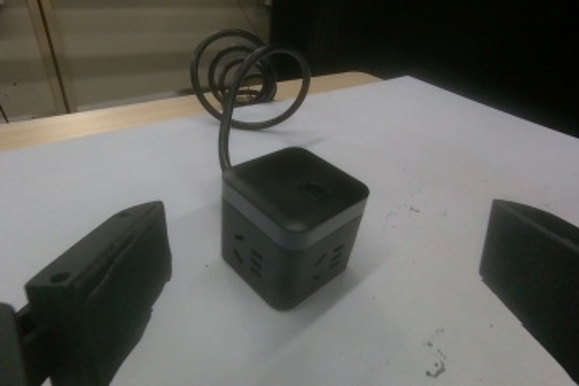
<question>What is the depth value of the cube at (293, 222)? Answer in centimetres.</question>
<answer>The depth is 15.2 centimetres.</answer>
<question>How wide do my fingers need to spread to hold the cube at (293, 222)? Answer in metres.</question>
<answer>Probably around 0.073 metres.</answer>
